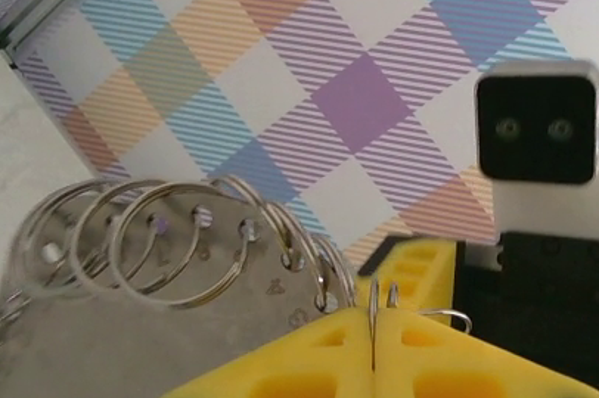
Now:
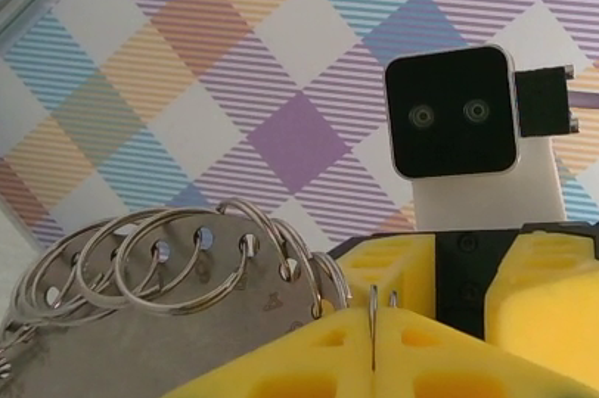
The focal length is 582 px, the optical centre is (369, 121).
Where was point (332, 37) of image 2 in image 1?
[400, 0]
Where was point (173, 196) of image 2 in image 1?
[236, 150]
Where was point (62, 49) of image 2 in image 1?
[135, 2]
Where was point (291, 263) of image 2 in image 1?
moved
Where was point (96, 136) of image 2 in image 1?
[165, 88]
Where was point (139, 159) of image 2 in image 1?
[205, 113]
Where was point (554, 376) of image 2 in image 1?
on the gripper
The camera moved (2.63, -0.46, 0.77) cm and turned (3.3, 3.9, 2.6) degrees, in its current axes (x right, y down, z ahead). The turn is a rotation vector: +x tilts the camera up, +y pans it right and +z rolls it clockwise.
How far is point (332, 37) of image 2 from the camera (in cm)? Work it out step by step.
Same point in image 1: (400, 0)
Lens distortion: small
Without the rotation = (400, 0) rotated by (-3.3, -3.9, -2.6) degrees = (356, 34)
Parallax in x = 356 - 332 = 24 px
Pixels from centre = 356 - 369 = -13 px
Depth = (focal length * move right - pixels from centre * move ahead) / parallax = (582 * 2.63 - (-13) * 0.77) / 24 = (1530.66 - (-10.01)) / 24 = 1540.67 / 24 = 64.2 cm
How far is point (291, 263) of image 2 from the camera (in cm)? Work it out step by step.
Same point in image 1: it moved, so can't triangulate
Estimated depth ≈ 11.9 cm
